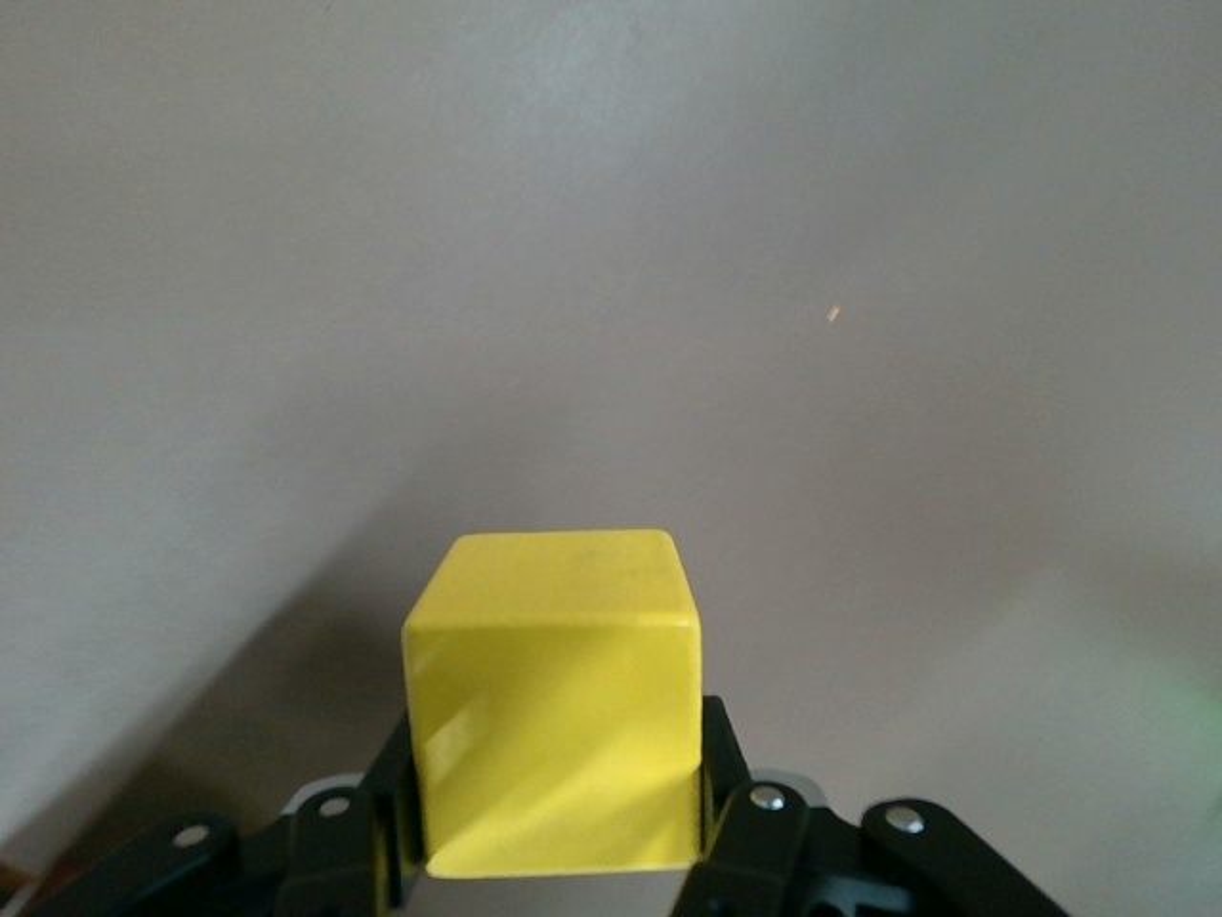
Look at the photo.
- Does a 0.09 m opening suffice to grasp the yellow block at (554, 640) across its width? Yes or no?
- Yes
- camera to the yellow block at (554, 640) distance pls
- 0.128 m
